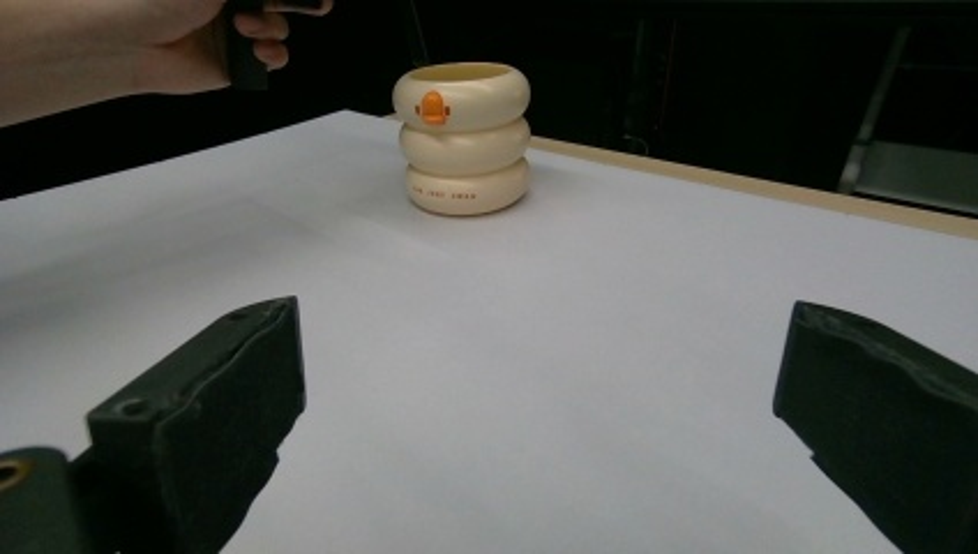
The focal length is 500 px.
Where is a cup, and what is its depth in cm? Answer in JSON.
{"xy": [460, 100], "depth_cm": 33.8}
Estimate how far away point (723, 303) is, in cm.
27.8
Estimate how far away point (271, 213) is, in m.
0.419
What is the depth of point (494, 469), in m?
0.195
